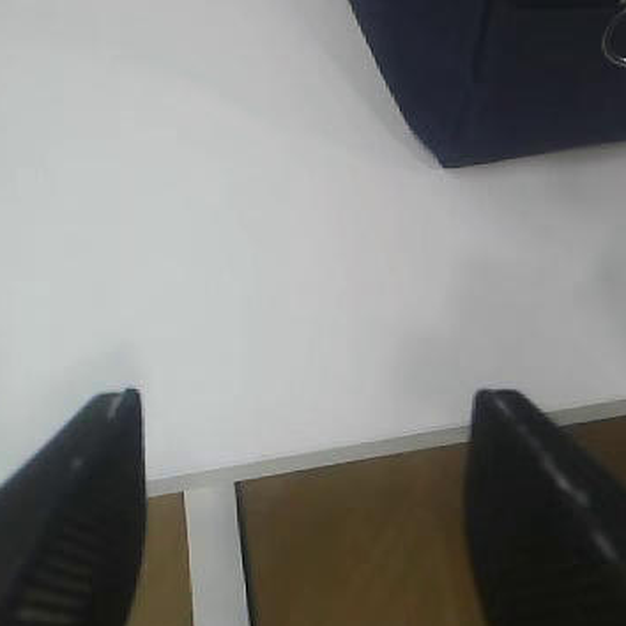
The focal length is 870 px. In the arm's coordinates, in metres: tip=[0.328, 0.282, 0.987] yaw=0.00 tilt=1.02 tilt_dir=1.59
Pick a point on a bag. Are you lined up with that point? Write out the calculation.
Bag: pixel (554, 6)
Going straight down, the gripper lands: below the image
Error right in the image ≈ 0.107 m
Error up in the image ≈ 0.259 m
Image right, in the arm's axes = (cos(yaw), sin(yaw)) = (cos(0.00), sin(0.00)) = (1.000, 0.000)
Image up, in the arm's axes = (-sin(yaw), cos(yaw)) = (0.000, 1.000)
Move = error right × image right + error up × image up = 0.107 × (1.000, 0.000) + 0.259 × (0.000, 1.000) = (0.107, 0.259) m
Target = tip + move = (0.328, 0.282) + (0.107, 0.259) = (0.435, 0.541) m
Distance to move = √(0.107² + 0.259²) = 0.280 m
Lined up (within 0.02 m)? 0.280 ≥ 0.02, so no
